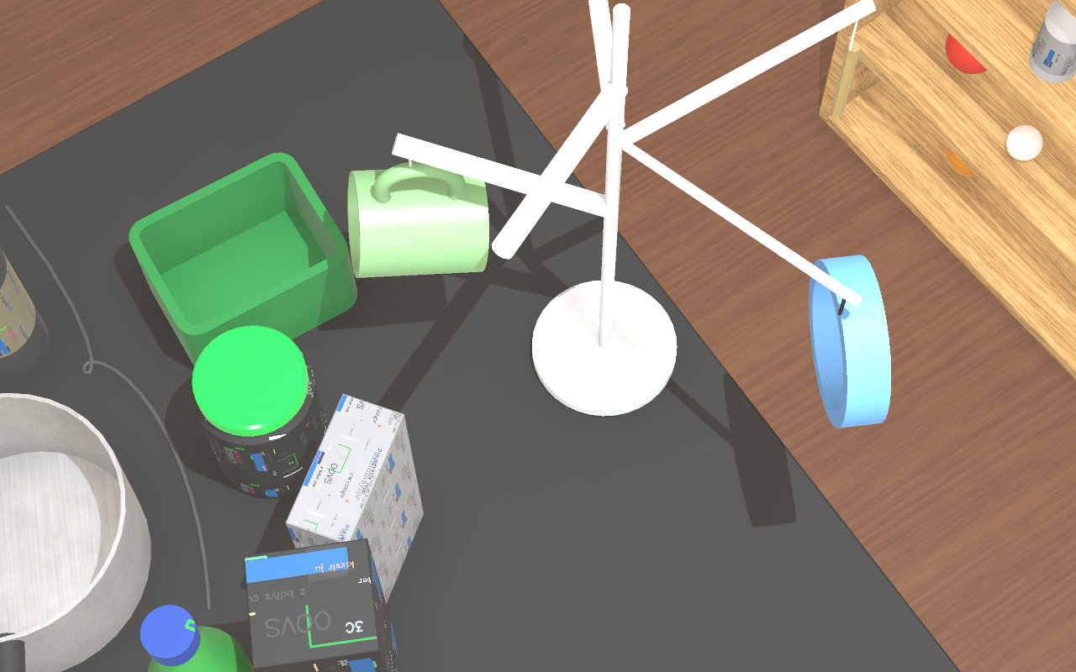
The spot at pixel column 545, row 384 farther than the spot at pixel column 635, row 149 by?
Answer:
25.9cm
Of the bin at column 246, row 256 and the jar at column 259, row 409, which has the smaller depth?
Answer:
The jar
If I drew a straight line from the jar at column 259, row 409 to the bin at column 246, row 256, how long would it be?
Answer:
21.4cm
